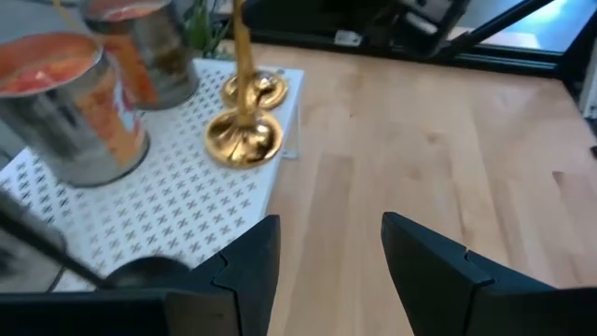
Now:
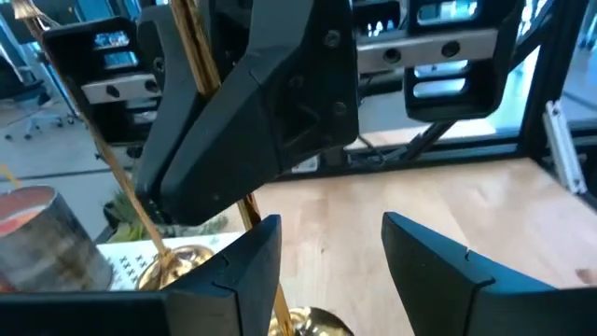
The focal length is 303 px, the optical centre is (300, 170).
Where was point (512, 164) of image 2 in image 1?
[543, 82]
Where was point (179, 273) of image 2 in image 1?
[257, 87]
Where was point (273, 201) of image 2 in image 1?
[312, 66]
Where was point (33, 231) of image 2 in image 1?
[160, 20]
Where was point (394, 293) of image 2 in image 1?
[404, 158]
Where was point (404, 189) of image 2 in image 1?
[435, 82]
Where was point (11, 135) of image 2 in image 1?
out of view
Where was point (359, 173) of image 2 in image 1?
[397, 58]
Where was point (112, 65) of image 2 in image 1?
out of view
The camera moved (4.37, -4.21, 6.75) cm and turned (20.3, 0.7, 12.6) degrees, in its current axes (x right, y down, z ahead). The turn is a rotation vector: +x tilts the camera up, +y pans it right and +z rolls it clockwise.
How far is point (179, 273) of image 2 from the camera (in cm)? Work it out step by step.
Match in image 1: (257, 87)
Lens distortion: small
Corrected for the turn = (257, 87) rotated by (-20.3, -0.7, -12.6) degrees = (249, 207)
Disparity in x = 249 - 179 = 70 px
Pixels from centre = 249 - 300 = -51 px
Depth = (focal length * move right - pixels from centre * move ahead) / disparity = (303 * 4.37 - (-51) * 6.75) / 70 = (1324.11 - (-344.25)) / 70 = 1668.36 / 70 = 23.8 cm
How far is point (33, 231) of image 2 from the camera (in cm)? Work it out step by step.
Match in image 1: (160, 20)
Lens distortion: small
Corrected for the turn = (160, 20) rotated by (-20.3, -0.7, -12.6) degrees = (152, 167)
Disparity in x = 152 - 33 = 119 px
Pixels from centre = 152 - 300 = -148 px
Depth = (focal length * move right - pixels from centre * move ahead) / disparity = (303 * 4.37 - (-148) * 6.75) / 119 = (1324.11 - (-999)) / 119 = 2323.11 / 119 = 19.5 cm
